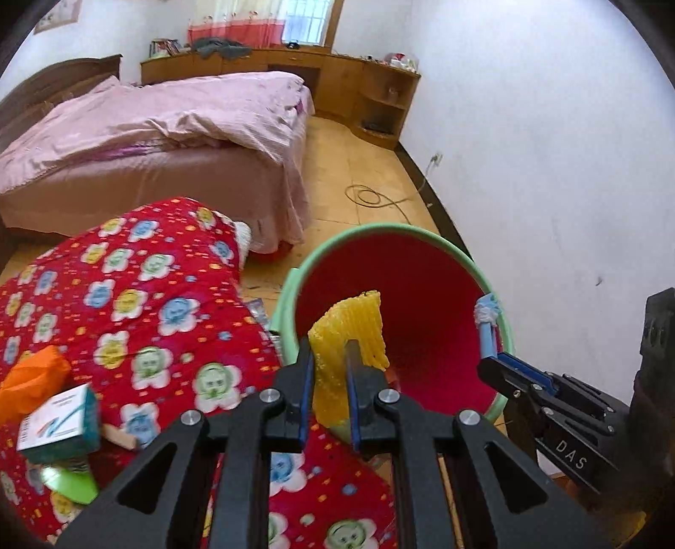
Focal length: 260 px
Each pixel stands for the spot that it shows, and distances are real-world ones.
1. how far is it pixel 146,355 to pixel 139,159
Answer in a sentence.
Measured point to point, pixel 146,355 and pixel 139,159 are 78cm apart.
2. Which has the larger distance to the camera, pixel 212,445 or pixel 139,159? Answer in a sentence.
Comparing pixel 139,159 and pixel 212,445, the more distant object is pixel 139,159.
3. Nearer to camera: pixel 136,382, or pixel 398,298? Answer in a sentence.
Of the two, pixel 136,382 and pixel 398,298, the one nearest the camera is pixel 136,382.
